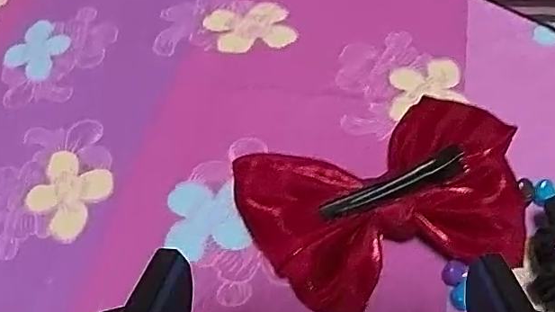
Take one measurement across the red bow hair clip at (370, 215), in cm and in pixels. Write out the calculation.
Actual span ≈ 9.3 cm
Edges: (261, 250), (511, 171)
Apparent span = √((511 - 261)² + (250 - 171)²) = 262 px
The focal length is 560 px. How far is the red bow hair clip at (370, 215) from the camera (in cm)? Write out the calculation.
Distance from the camera = focal length · actual span / apparent span = 560 · 9.3 / 262 = 19.9 cm
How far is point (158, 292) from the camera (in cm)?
9.9
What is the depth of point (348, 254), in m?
0.184
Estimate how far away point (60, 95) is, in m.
0.235
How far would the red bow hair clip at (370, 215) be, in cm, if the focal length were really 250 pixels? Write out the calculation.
Distance from the camera = focal length · actual span / apparent span = 250 · 9.3 / 262 = 8.9 cm
